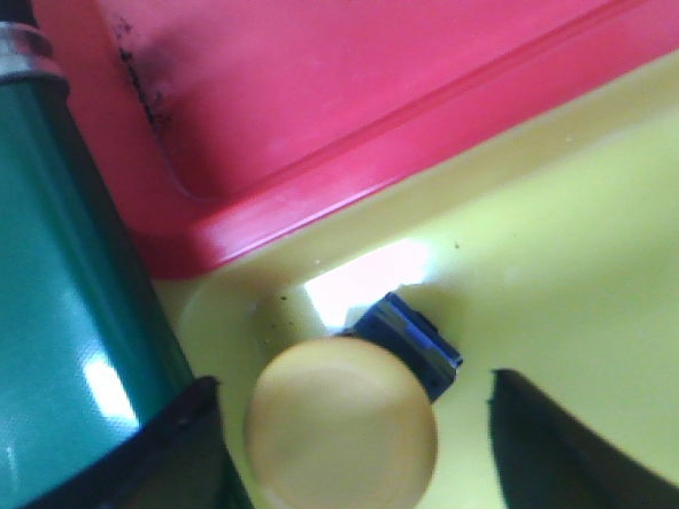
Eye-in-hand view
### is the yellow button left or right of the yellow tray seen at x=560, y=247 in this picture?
left

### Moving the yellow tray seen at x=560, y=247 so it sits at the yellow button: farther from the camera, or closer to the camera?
closer

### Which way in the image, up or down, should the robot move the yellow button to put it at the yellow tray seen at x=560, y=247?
up

